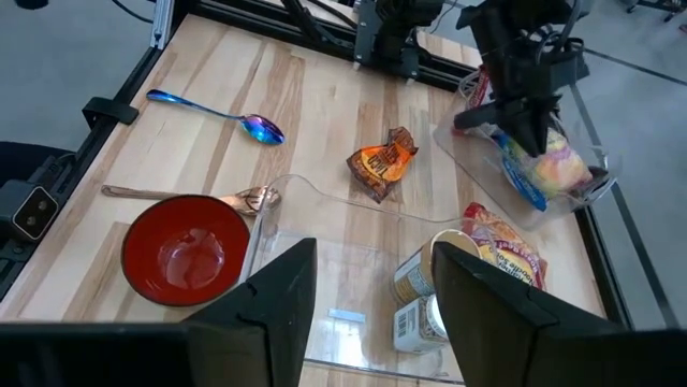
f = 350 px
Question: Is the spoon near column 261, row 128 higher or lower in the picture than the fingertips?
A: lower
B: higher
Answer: B

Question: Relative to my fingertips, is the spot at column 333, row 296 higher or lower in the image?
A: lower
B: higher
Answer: A

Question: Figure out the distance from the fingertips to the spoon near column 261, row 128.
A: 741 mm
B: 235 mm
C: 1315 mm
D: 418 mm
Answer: D

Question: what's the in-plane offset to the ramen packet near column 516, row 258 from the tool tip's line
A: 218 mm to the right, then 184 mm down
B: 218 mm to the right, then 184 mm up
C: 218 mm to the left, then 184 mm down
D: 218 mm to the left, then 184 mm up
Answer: A

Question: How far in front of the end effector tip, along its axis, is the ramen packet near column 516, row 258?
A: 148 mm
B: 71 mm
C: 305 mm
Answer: C

